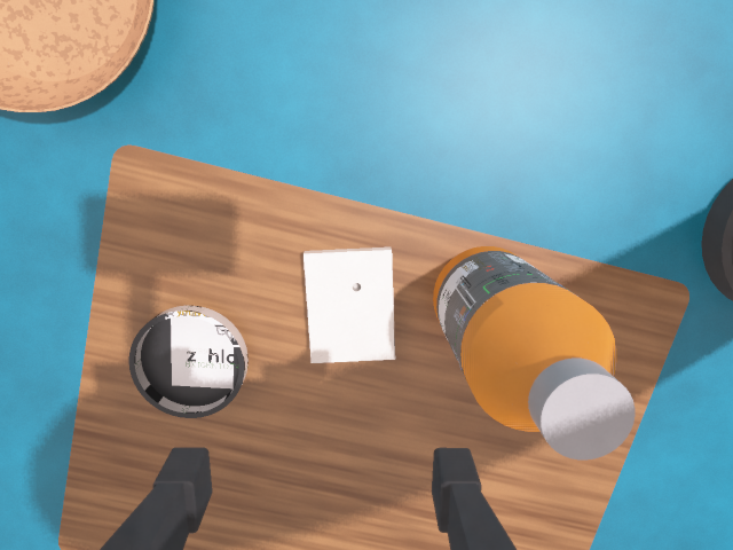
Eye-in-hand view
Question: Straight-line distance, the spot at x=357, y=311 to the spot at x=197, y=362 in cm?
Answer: 10.0

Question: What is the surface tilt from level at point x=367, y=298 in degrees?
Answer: 0

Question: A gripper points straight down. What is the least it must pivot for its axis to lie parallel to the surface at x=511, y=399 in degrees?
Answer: 30

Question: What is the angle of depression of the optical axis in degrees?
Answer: 77

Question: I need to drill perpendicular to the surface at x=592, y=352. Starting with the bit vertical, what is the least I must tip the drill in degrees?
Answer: 60

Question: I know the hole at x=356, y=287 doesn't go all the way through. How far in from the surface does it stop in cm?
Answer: 0.7

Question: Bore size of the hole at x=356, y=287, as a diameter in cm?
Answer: 0.5

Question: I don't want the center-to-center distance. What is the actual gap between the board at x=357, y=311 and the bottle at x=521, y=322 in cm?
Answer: 2.3

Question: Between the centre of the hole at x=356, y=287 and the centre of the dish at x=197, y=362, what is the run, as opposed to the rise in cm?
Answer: 10.7

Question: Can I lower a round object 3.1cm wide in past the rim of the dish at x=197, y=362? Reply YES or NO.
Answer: YES

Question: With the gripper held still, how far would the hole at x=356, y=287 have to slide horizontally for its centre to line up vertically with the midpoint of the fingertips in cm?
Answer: 1.8

